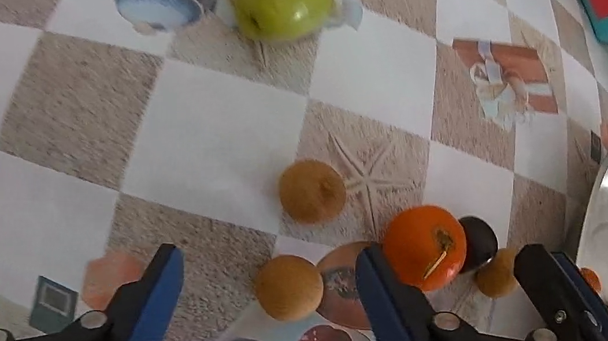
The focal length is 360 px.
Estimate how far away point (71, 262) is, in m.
0.124
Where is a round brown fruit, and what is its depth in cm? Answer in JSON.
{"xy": [312, 194], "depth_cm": 12.4}
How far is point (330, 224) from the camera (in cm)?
14.7
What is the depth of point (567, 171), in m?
0.183
